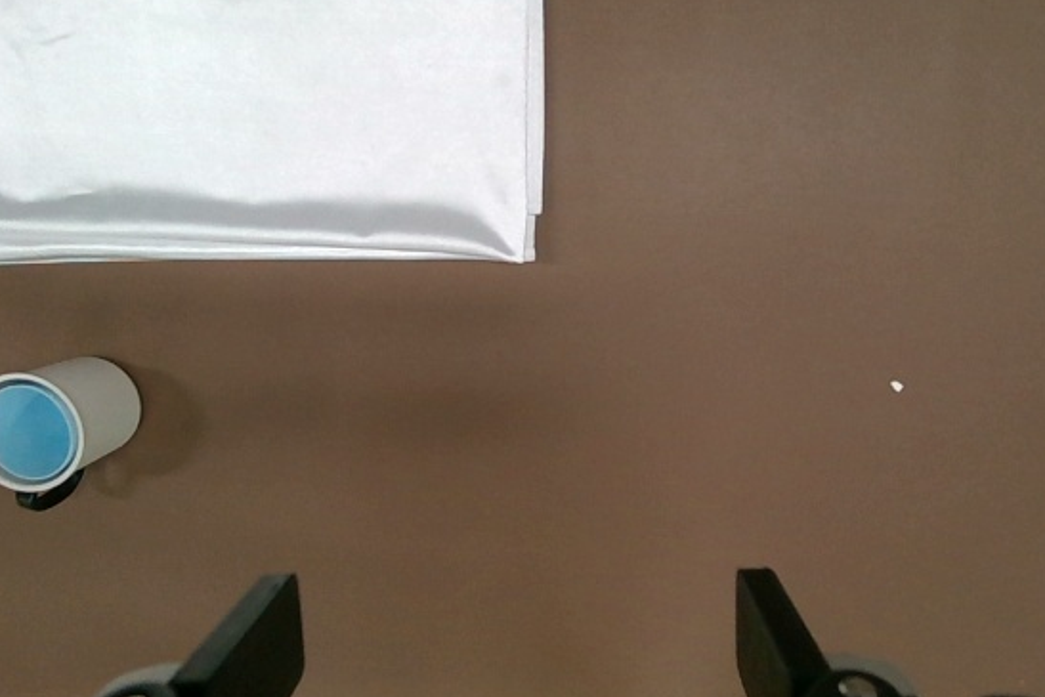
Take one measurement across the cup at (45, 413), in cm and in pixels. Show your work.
Physical span ≈ 8.9 cm
Opposite edges: (8, 374), (92, 461)
Span in the image = √((92 − 8)² + (461 − 374)²) = 121 px
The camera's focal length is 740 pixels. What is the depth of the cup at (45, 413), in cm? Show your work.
Depth = focal length × physical span ÷ span in the image = 740 × 8.9 ÷ 121 = 54.4 cm
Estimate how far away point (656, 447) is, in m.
0.629
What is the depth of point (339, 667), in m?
0.674
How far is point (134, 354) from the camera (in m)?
0.640
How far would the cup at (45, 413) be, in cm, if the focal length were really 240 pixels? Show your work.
Depth = focal length × physical span ÷ span in the image = 240 × 8.9 ÷ 121 = 17.7 cm
